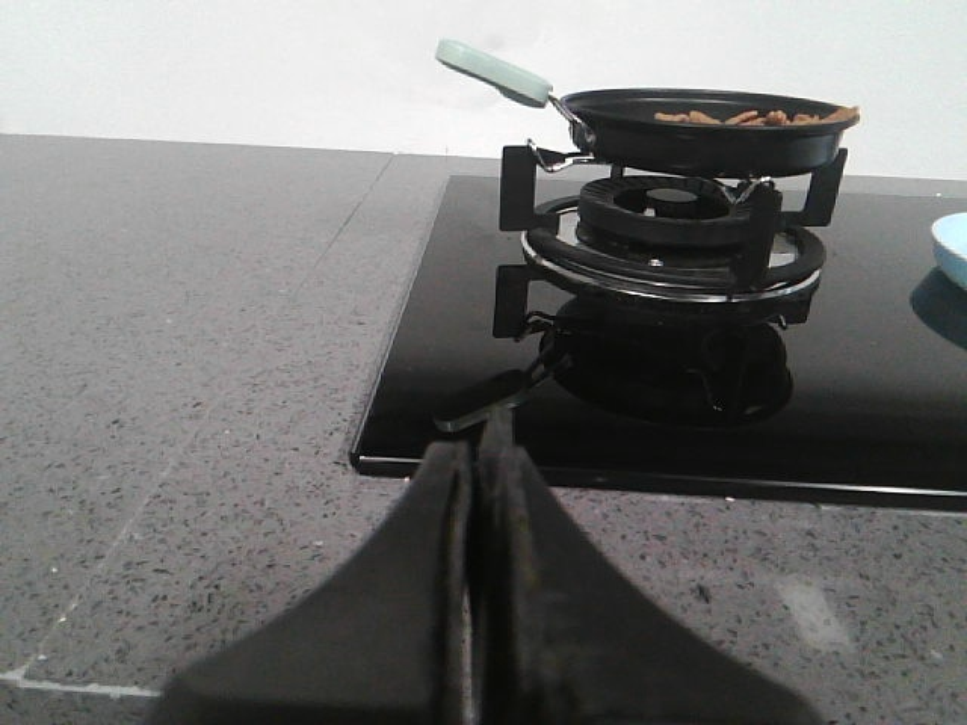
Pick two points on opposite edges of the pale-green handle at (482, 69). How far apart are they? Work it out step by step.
Real span: about 6.4 cm
Edge pixels: (437, 49), (550, 99)
Apparent span = sqrt((550 - 437)^2 + (99 - 49)^2) = 124 px
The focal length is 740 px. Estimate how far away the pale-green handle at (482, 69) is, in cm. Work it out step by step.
Depth = focal length * real span / apparent span = 740 * 6.4 / 124 = 38.2 cm
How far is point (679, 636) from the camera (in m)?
0.068
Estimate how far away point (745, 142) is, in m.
0.355
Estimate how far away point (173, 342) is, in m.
0.335
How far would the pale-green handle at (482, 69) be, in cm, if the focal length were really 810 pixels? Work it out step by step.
Depth = focal length * real span / apparent span = 810 * 6.4 / 124 = 41.8 cm
